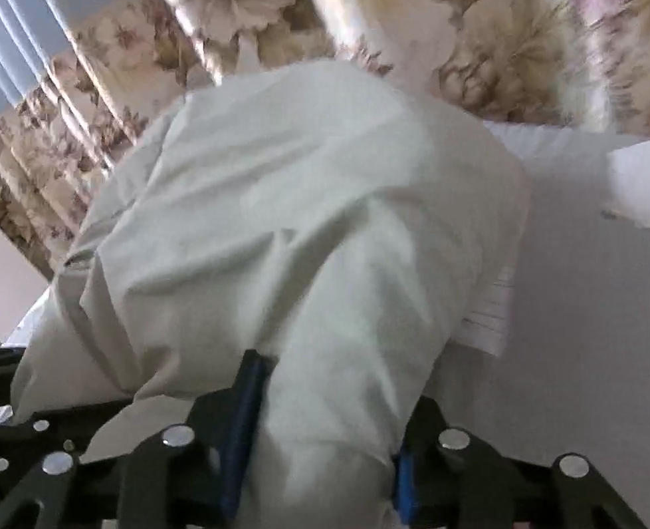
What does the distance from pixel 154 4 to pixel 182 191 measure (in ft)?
1.762

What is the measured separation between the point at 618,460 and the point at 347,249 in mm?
161

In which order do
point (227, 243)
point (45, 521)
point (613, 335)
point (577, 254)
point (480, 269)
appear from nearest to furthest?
point (45, 521) → point (480, 269) → point (227, 243) → point (613, 335) → point (577, 254)

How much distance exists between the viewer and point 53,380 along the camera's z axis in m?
0.140

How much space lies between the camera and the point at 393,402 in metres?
0.082

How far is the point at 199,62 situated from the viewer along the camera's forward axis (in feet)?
1.928

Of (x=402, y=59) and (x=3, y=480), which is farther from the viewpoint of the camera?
(x=402, y=59)

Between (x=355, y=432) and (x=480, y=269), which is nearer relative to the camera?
(x=355, y=432)

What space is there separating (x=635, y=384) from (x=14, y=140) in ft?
5.416

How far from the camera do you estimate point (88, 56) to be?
47.3 centimetres

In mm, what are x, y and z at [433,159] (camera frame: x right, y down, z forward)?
(31, -30, 113)

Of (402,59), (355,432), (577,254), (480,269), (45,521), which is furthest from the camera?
(402,59)

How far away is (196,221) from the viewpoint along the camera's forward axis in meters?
0.148

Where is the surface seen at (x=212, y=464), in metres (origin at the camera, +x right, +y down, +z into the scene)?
(-0.023, 0.041, 0.074)

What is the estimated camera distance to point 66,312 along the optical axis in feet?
0.516

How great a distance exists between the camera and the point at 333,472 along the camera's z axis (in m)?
0.073

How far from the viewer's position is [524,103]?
0.425 m

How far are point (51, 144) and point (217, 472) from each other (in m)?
1.384

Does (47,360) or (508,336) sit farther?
(508,336)

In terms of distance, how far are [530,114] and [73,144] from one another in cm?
113.7

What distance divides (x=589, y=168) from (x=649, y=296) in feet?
0.395

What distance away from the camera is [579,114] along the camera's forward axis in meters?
0.358

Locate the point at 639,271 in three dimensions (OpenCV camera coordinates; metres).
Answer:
(0.186, 0.006, 0.189)
